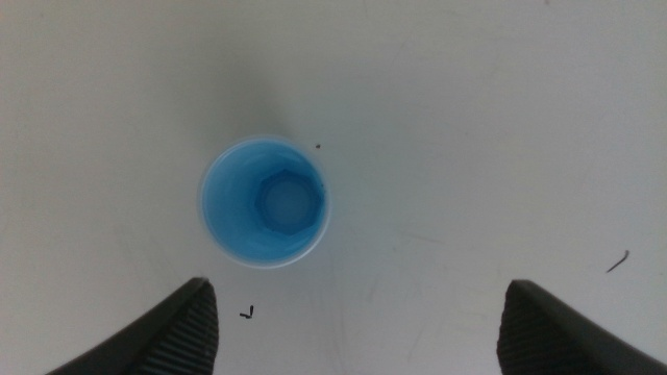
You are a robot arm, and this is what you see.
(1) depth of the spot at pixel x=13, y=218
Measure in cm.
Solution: 33.7 centimetres.
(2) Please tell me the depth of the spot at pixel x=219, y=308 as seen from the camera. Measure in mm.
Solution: 326 millimetres.
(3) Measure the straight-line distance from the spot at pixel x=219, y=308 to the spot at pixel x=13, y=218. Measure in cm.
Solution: 16.2 centimetres.
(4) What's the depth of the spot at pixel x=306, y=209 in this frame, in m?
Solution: 0.322 metres.
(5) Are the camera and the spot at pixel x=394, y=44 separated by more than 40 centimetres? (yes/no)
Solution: No.
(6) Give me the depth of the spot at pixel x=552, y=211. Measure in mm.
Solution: 319 millimetres.
